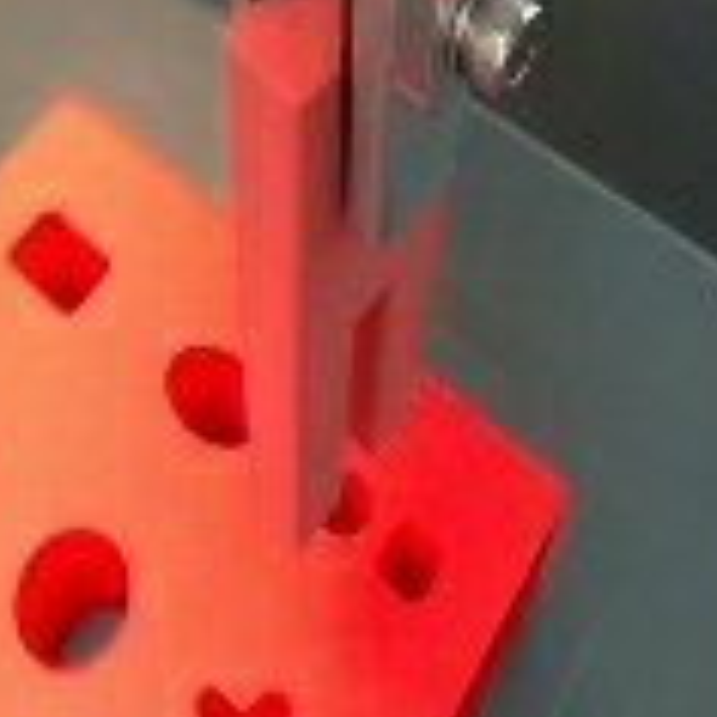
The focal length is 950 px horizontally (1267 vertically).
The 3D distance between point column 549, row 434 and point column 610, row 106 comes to 11.2 cm.
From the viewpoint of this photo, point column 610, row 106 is 40.5 cm away.
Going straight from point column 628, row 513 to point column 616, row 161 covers 12.2 cm.
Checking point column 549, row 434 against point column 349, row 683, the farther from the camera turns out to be point column 549, row 434.
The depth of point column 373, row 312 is 18.2 cm.
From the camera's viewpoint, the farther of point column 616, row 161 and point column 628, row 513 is point column 616, row 161.
